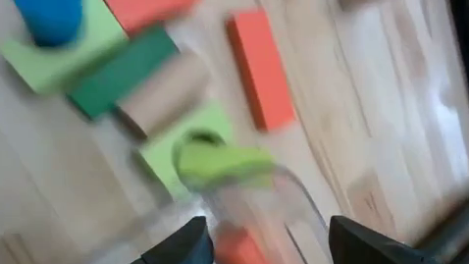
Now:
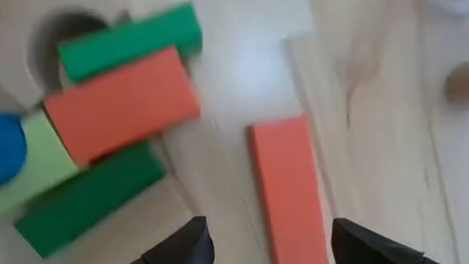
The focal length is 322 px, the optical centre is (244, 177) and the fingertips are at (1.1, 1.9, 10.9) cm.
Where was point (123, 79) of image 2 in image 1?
out of view
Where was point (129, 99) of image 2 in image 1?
out of view
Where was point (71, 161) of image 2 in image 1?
[117, 23]
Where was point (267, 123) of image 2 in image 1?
[241, 14]
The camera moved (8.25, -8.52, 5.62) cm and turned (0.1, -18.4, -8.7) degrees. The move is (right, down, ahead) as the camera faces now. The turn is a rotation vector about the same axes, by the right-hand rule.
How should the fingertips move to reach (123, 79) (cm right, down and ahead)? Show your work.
Same point in image 1: out of view, so can't triangulate
Estimated depth: about 13.6 cm
Right of the camera = (x - centre x) * depth / focal length = (123 - 244) * 13.6 / 322 = -5.1 cm
Down from the camera = (y - centre y) * depth / focal length = (79 - 177) * 13.6 / 322 = -4.1 cm
From the fingertips = (right, down, depth) - fingertips = (-5.1, -4.1, 13.6) - (1.1, 1.9, 10.9) = (-6.2, -6.0, 2.7) cm
Between the fingers? no
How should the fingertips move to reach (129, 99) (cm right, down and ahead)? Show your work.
Same point in image 1: out of view, so can't triangulate
Estimated depth: about 13.7 cm
Right of the camera = (x - centre x) * depth / focal length = (129 - 244) * 13.7 / 322 = -4.9 cm
Down from the camera = (y - centre y) * depth / focal length = (99 - 177) * 13.7 / 322 = -3.3 cm
From the fingertips = (right, down, depth) - fingertips = (-4.9, -3.3, 13.7) - (1.1, 1.9, 10.9) = (-6.0, -5.2, 2.8) cm
Between the fingers? no
